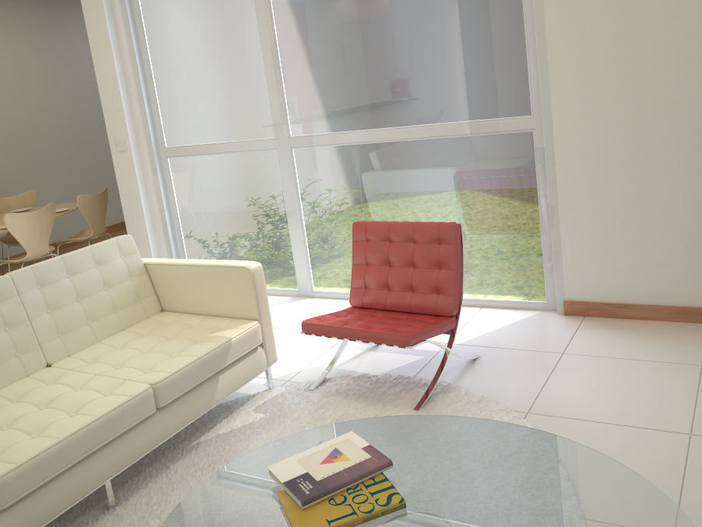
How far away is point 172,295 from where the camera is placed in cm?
406

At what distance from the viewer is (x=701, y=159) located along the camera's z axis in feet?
12.4

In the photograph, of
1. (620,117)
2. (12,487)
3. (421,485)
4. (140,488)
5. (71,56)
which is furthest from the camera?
(71,56)

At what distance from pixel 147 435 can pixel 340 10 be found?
3.05 metres

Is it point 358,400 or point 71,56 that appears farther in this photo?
point 71,56

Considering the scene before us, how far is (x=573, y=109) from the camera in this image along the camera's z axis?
13.2 feet

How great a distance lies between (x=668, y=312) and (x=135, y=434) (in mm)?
3029

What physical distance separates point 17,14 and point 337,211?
5.61 metres

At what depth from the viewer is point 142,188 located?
5.94 m

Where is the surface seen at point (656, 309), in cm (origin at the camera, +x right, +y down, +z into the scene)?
(182, 27, 413)

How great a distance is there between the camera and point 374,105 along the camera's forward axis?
474 centimetres

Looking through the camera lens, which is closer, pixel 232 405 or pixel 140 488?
pixel 140 488

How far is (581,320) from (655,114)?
132 cm

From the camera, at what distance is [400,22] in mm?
4468

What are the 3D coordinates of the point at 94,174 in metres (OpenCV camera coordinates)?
(-3.43, -1.19, 9.27)

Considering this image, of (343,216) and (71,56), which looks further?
(71,56)

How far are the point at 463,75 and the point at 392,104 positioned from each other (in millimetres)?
545

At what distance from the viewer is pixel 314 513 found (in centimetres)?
207

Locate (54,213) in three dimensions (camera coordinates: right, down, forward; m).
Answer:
(-2.69, -0.45, 6.31)

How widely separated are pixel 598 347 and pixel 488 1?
7.09 ft

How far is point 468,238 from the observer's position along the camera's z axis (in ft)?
15.4

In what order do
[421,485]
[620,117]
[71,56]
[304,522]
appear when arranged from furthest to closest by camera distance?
[71,56], [620,117], [421,485], [304,522]

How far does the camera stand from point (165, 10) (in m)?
5.41
